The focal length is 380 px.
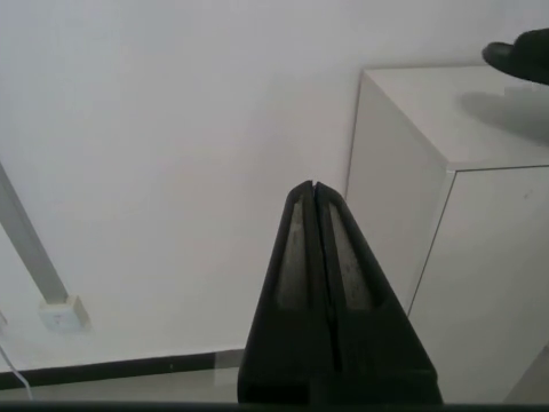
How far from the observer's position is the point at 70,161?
57.0 cm

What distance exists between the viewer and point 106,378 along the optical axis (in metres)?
0.917

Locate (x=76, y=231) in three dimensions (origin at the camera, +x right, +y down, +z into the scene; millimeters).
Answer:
(-340, 44, 650)

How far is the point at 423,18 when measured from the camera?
50.0cm

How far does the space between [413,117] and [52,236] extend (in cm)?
60.5

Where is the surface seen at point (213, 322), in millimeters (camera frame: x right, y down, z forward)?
(-137, 261, 842)

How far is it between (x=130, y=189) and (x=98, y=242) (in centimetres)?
13.4

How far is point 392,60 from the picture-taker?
0.527 meters

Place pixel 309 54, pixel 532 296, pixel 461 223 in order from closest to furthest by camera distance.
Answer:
pixel 461 223, pixel 532 296, pixel 309 54

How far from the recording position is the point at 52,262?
68.5 centimetres

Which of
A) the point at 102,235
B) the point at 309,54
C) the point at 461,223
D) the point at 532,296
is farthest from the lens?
the point at 102,235

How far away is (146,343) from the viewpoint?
86.6 cm

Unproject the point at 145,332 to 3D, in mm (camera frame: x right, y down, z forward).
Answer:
(-287, 282, 839)

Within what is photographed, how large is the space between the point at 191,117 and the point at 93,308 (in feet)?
1.569

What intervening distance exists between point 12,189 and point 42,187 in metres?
0.045

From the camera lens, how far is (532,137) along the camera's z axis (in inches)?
13.01

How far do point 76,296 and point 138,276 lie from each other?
13.7 centimetres

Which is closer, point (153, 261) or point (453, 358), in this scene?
point (453, 358)

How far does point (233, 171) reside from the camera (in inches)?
23.98

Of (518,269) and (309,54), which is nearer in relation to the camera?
(518,269)

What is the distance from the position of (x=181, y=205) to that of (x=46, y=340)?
0.485m

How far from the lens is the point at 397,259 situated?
43.1cm
